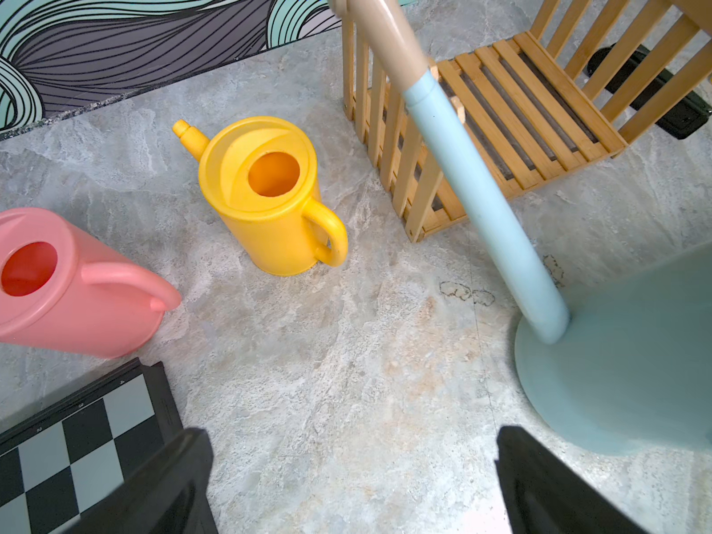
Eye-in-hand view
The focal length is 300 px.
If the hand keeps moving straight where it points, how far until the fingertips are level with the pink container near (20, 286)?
13.2cm
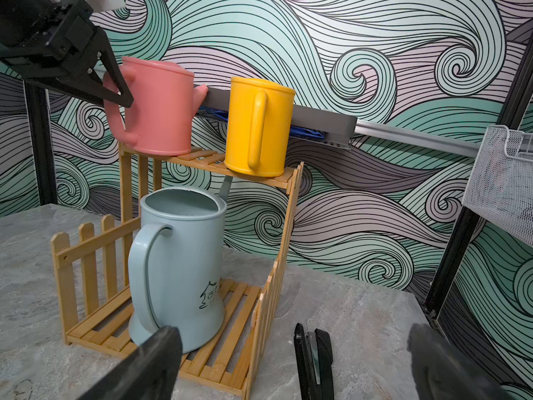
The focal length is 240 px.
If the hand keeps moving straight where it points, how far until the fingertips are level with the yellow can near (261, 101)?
25.5cm
